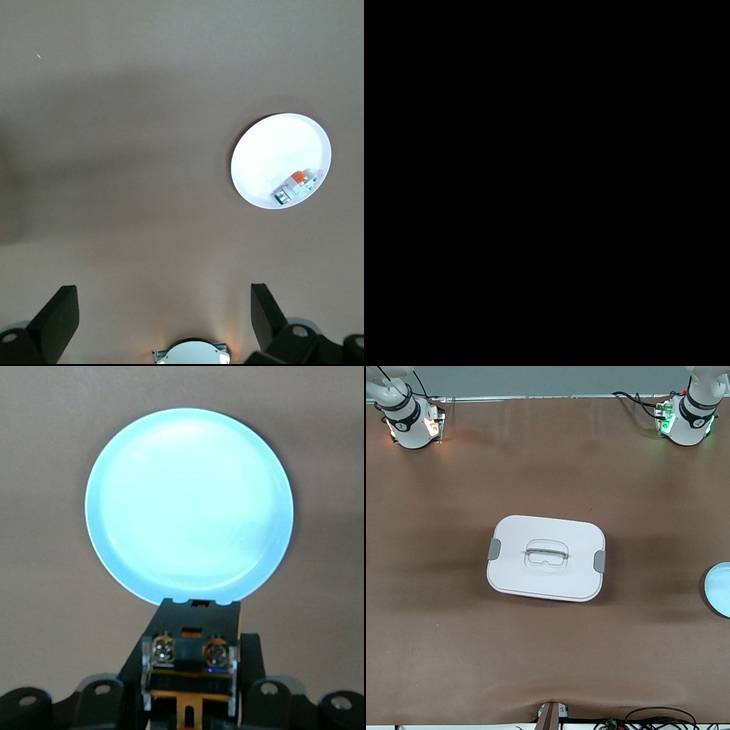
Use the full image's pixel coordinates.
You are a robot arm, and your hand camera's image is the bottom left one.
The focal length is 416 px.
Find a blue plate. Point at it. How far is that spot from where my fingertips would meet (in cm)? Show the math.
Where the fingertips would meet: pixel (198, 670), depth ≈ 16.4 cm
Blue plate: pixel (189, 504), depth ≈ 38.3 cm
Ahead = object depth - fingertip depth = 38.3 - 16.4 = 21.9 cm
Right of the fingertips ≈ -2.1 cm
Down from the fingertips ≈ -7.1 cm
Total distance = sqrt(ahead^2 + right^2 + down^2) = sqrt(21.9^2 + (-2.1)^2 + (-7.1)^2) = 23.1 cm
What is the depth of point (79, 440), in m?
0.379
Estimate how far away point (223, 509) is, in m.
0.382
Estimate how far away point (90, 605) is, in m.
0.420
